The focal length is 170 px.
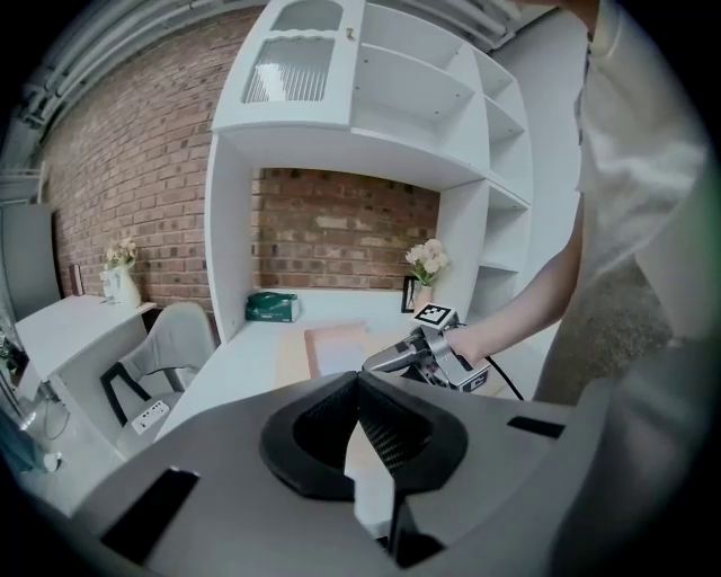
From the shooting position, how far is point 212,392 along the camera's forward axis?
226 millimetres

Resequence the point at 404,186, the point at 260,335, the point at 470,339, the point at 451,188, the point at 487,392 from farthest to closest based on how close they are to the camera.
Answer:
the point at 404,186 → the point at 451,188 → the point at 260,335 → the point at 487,392 → the point at 470,339

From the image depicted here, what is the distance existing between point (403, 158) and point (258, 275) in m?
0.65

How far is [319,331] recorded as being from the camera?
41.2 centimetres

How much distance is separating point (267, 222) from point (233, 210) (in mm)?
207

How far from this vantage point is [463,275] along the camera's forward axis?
0.50 metres

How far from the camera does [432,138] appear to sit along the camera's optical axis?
51.8 centimetres

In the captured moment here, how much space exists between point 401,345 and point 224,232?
466 millimetres

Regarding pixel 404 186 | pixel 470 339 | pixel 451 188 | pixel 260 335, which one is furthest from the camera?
pixel 404 186

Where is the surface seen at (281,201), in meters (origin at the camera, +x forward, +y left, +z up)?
(0.561, 0.285, 0.328)

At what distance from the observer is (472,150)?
0.38 m

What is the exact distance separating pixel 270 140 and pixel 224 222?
0.23 metres

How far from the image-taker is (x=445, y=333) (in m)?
0.25

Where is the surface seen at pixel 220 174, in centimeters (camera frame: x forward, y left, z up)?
(27.7, 31.0, 26.0)

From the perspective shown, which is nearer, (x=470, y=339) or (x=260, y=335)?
(x=470, y=339)

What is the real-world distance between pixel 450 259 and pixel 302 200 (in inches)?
22.89

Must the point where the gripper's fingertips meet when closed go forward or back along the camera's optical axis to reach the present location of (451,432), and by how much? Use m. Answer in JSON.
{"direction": "back", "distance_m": 0.068}

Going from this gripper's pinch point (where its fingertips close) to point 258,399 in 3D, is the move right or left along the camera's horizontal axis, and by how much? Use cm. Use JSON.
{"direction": "left", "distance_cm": 5.2}

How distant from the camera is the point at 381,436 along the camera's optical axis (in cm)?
7.5

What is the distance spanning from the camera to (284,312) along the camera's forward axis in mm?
498

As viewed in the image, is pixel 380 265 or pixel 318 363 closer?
pixel 318 363

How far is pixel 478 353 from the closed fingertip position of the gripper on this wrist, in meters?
0.20

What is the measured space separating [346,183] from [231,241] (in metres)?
0.45

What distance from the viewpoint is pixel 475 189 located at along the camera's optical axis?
0.42 m

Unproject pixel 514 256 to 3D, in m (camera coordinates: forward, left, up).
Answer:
(0.524, -0.619, 0.129)

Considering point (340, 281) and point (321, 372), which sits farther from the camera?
point (340, 281)

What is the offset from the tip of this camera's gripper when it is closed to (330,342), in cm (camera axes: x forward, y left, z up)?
(33.0, 8.0, -8.9)
